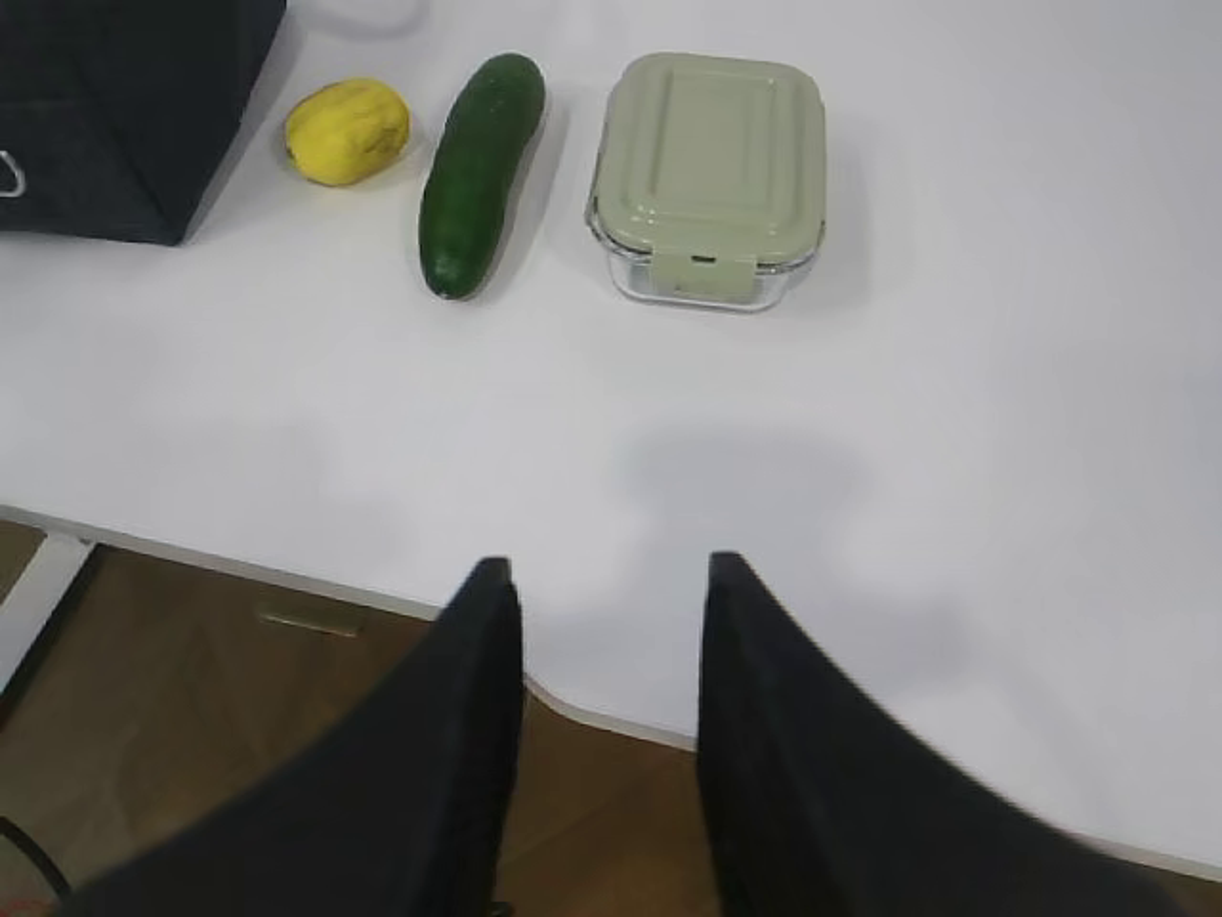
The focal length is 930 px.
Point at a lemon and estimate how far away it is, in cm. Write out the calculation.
Pixel: (348, 130)
Edges: (287, 152), (410, 111)
Size in the image = √((410 − 287)² + (152 − 111)²) = 130 px
Physical size ≈ 6.5 cm
Depth = focal length × physical size / size in the image = 930 × 6.5 / 130 = 46.5 cm
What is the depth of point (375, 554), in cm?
36.7
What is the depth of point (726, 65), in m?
0.451
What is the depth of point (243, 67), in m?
0.505
